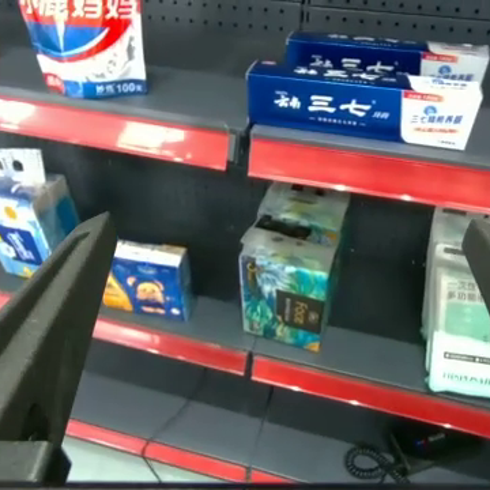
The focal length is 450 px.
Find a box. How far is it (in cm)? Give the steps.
Location: (376, 55)
Opposite edges: (287, 48), (488, 64)
Apparent size = √((488 − 287)² + (64 − 48)²) = 202 px
True size ≈ 22.8 cm
Distance = focal length × true size ÷ apparent size = 450 × 22.8 ÷ 202 = 50.8 cm
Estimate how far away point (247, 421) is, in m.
1.030
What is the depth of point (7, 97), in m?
0.525
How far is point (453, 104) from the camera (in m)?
0.423
